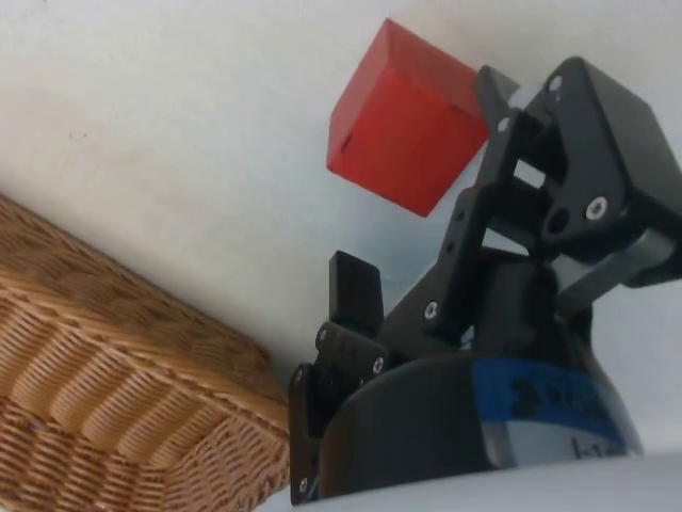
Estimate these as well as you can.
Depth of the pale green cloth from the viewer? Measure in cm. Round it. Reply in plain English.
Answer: There isn't a pale green cloth in this view.
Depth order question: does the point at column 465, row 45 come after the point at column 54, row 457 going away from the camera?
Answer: no
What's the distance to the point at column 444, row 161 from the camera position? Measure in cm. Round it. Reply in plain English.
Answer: The depth is 26 cm.
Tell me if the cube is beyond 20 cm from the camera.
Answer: yes
